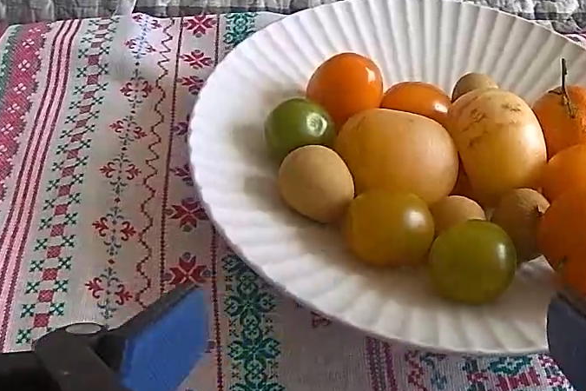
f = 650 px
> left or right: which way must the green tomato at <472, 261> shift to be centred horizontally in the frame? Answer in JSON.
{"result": "left"}
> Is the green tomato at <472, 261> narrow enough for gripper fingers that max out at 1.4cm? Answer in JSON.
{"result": false}
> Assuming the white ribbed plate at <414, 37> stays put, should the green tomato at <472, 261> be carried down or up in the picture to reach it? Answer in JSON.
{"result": "up"}
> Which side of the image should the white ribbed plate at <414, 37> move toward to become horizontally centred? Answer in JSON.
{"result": "left"}
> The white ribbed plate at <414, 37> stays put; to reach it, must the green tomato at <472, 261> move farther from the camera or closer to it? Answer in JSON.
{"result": "farther"}
